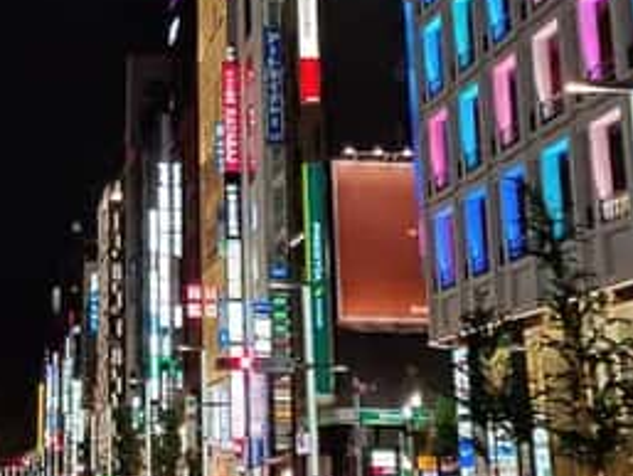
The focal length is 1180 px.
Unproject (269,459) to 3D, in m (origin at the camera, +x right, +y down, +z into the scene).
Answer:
(-2.91, 13.51, 72.82)

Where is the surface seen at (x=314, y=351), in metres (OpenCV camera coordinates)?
(-0.22, 6.07, 64.35)

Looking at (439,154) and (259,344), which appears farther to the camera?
(259,344)

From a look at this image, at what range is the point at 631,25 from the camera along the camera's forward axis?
32692 mm

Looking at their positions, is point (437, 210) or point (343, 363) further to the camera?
point (343, 363)

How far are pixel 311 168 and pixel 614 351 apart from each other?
37.4 m

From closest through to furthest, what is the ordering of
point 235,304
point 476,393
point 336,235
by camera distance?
point 476,393 < point 336,235 < point 235,304

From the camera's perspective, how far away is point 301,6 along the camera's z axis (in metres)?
66.0

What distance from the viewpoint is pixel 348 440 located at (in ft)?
221

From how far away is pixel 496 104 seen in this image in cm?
4031

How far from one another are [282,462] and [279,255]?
12.3 m

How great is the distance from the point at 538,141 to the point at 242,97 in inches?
1778

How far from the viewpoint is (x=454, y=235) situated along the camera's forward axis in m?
43.1

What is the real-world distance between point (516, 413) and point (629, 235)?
17.9ft

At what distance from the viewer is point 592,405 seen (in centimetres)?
3047

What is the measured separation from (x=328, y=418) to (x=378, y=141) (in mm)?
15097

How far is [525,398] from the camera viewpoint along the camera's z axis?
31.9m

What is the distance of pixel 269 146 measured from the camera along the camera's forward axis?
239 feet

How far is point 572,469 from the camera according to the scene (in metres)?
37.6

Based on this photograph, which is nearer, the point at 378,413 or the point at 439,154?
the point at 439,154

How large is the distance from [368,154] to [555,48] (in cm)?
2736

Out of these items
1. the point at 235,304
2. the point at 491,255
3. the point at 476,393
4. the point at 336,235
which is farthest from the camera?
the point at 235,304

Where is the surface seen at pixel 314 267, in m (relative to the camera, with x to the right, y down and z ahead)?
(-0.22, 1.59, 64.57)
